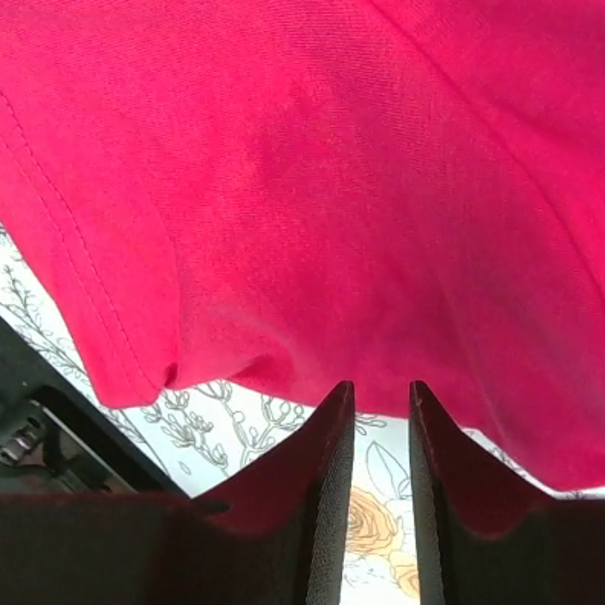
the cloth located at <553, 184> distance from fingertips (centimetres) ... 6.5
